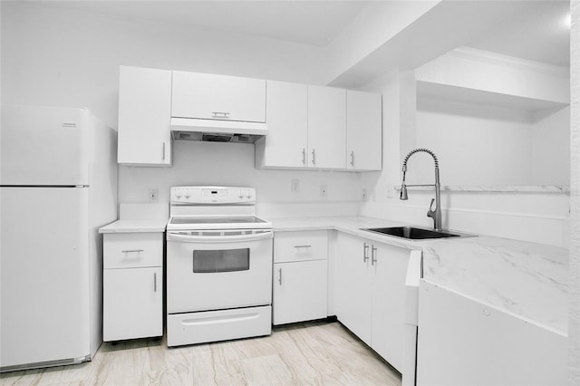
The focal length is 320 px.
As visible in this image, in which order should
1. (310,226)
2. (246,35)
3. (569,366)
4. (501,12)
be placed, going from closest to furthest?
1. (569,366)
2. (501,12)
3. (310,226)
4. (246,35)

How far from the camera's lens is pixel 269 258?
234cm

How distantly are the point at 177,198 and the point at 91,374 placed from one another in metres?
1.28

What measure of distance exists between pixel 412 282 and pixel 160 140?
2075 millimetres

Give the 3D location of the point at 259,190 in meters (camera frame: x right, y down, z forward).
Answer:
(-0.28, -0.02, 2.95)

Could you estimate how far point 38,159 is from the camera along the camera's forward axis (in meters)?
1.83

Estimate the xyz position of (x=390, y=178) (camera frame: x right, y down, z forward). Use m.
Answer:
(0.86, -0.12, 2.78)

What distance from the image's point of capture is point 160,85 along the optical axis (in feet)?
7.81

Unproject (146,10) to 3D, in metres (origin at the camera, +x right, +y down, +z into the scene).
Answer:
(-1.14, -1.44, 2.56)

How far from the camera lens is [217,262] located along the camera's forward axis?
7.30 ft

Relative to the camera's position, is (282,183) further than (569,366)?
Yes

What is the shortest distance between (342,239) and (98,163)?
1.76 meters

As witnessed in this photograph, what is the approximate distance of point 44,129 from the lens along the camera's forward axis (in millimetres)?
1846

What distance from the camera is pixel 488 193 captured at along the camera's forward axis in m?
1.91

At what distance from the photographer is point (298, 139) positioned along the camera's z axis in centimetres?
269

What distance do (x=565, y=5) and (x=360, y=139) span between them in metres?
1.60

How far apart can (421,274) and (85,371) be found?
1.98m

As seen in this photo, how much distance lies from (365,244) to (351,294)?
424mm

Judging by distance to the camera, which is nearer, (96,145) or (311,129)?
(96,145)

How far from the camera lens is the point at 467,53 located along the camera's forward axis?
3018mm

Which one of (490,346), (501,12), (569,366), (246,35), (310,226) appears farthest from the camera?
(246,35)

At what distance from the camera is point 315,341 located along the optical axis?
2242 mm

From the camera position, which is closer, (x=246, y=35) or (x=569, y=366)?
(x=569, y=366)
